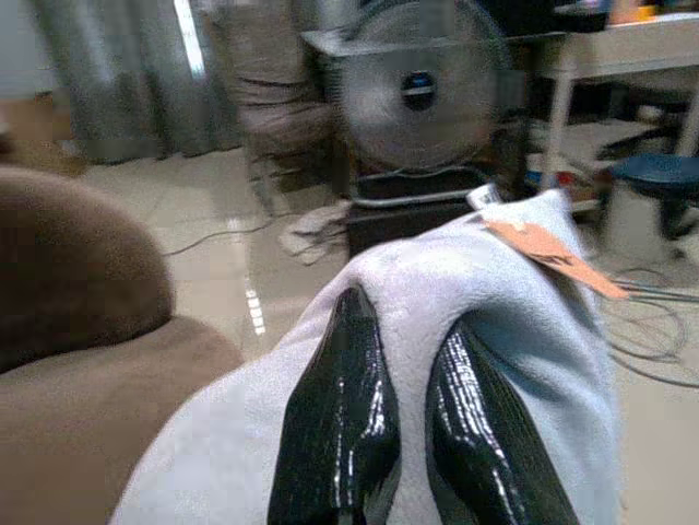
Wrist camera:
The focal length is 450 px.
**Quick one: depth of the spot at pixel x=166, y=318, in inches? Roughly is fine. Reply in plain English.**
Roughly 32 inches from the viewpoint.

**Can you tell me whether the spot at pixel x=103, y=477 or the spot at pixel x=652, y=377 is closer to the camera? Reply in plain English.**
The closer one is the spot at pixel x=103, y=477.

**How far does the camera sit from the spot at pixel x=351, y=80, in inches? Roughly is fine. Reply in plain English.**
It's about 44 inches away.

